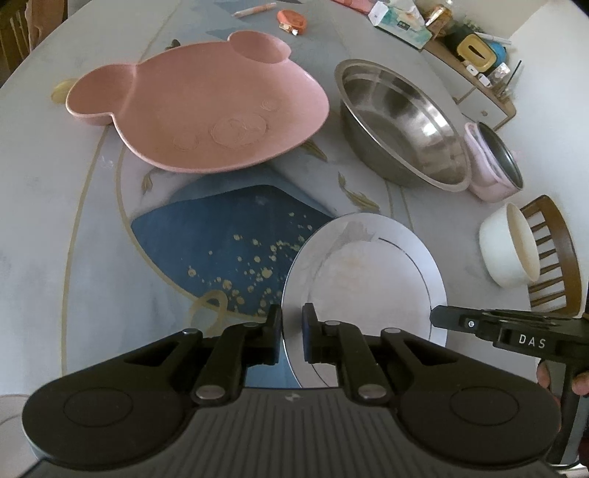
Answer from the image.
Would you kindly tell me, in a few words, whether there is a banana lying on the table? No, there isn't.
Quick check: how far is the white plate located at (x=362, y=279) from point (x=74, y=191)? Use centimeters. Straight line: 22.4 cm.
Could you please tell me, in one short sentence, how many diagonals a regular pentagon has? A regular pentagon has five diagonals.
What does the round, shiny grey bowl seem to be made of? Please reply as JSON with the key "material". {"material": "metal"}
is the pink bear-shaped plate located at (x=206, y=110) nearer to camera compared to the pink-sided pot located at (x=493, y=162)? Yes.
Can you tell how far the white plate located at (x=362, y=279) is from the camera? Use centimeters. 19.2 cm, roughly.
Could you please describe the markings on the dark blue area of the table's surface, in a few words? Scattered gold-coloured speckles.
